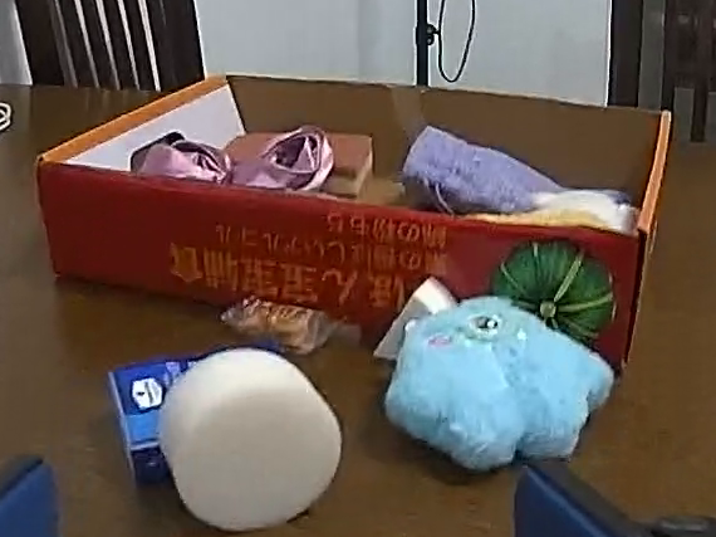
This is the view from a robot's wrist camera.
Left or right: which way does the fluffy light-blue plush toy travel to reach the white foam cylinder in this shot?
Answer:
Left.
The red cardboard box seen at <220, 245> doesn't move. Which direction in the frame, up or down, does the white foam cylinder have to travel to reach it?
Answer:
Up.
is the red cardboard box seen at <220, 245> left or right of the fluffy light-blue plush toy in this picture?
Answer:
Left.
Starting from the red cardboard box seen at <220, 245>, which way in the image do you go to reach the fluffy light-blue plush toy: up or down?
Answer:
Down.
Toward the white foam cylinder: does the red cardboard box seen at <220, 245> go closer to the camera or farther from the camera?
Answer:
Closer.
